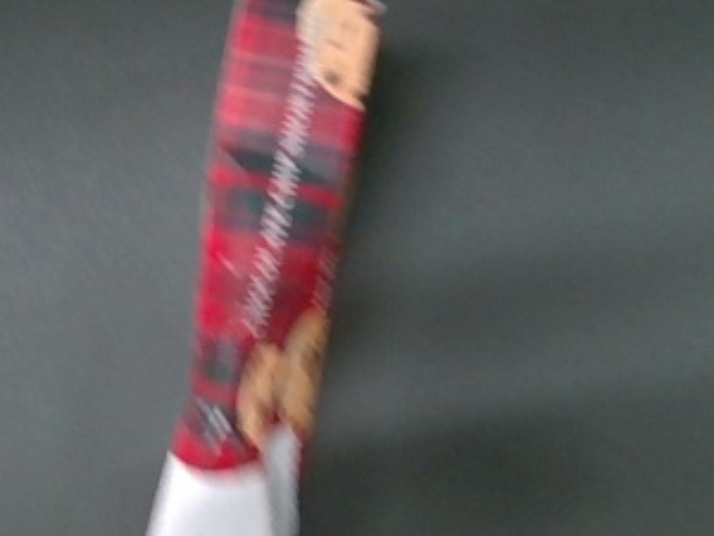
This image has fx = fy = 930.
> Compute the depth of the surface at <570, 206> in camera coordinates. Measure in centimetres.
34.6 centimetres
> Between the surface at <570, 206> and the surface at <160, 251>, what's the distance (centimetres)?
15.1 centimetres
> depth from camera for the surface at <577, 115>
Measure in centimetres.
34.4 centimetres
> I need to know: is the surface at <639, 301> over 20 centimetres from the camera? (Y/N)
Y
